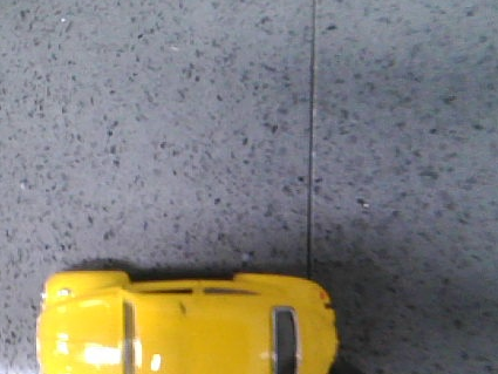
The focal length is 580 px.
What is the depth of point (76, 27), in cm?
22.5
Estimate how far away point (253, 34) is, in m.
0.220
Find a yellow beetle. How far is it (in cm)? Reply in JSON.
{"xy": [247, 340], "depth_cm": 17.9}
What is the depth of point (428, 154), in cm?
21.3
